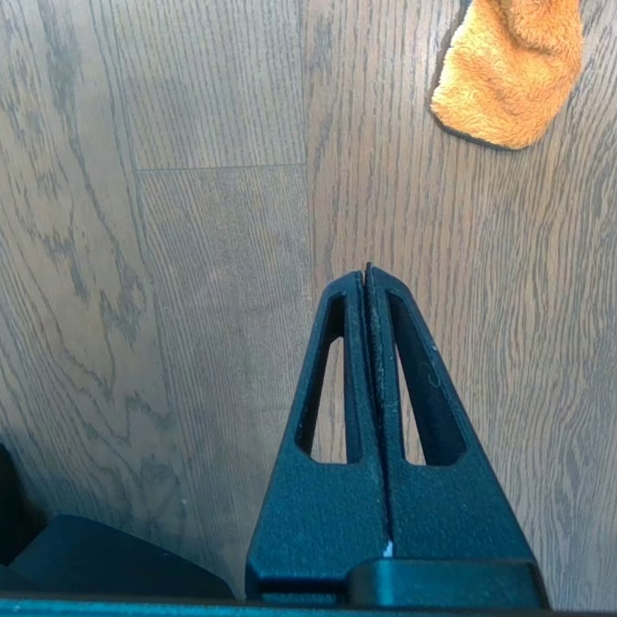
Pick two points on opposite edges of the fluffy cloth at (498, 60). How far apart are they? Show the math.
Real span ~ 8.3 cm
Opposite edges: (450, 45), (573, 84)
Span in the image = sqrt((573 - 450)**2 + (84 - 45)**2) = 129 px
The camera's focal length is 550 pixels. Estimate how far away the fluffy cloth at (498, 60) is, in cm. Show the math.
Depth = focal length * real span / span in the image = 550 * 8.3 / 129 = 35.4 cm
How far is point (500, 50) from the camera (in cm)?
34.5
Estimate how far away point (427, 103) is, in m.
0.383
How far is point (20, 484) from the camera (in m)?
0.512
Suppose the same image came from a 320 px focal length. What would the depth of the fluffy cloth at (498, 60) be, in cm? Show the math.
Depth = focal length * real span / span in the image = 320 * 8.3 / 129 = 20.6 cm
